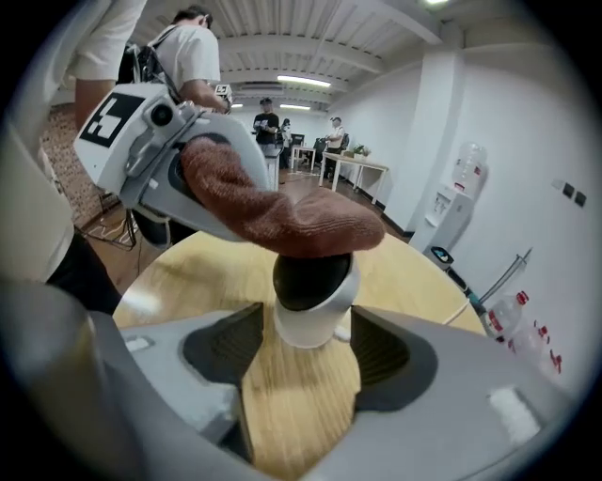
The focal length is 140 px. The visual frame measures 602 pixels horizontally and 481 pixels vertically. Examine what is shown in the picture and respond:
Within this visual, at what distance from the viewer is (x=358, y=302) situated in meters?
0.171

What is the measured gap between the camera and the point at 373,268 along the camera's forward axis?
0.224 metres

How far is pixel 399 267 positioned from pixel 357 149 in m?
2.565

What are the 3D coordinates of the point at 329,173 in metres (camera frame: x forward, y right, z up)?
(3.605, 0.661, 1.770)

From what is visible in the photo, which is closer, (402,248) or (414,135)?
(402,248)

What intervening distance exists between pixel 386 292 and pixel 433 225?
1.399 meters

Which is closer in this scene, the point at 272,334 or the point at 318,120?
the point at 272,334

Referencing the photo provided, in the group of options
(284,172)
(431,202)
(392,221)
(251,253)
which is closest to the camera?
(251,253)

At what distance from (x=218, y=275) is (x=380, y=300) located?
0.229 metres

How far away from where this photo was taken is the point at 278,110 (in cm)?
428.5

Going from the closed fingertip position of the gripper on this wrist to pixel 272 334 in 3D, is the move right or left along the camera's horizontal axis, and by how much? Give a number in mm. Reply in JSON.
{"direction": "left", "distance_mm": 27}

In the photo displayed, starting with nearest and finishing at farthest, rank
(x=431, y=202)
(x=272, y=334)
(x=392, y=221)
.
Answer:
(x=272, y=334) → (x=431, y=202) → (x=392, y=221)

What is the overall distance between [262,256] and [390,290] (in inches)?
8.03

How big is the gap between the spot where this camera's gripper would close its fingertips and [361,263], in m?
0.162

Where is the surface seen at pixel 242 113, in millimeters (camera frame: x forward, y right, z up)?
(3795, -2199, 4421)

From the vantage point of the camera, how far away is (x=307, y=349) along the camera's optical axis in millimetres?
120

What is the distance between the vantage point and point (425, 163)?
1147 mm

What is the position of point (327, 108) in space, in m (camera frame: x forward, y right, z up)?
(4.222, 0.854, 4.921)

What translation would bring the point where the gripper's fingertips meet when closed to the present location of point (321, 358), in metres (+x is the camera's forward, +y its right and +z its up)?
(0.006, 0.022, -0.061)

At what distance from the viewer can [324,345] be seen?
0.406 feet

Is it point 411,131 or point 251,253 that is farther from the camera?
point 411,131

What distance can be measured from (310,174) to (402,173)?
9.158ft

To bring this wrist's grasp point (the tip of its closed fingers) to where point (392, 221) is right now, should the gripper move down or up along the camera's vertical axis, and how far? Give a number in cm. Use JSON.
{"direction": "up", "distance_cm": 29.6}

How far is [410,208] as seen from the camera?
1435 millimetres

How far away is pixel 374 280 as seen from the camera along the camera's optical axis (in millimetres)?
204

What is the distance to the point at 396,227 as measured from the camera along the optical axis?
1.682 m

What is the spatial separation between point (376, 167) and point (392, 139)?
560 millimetres
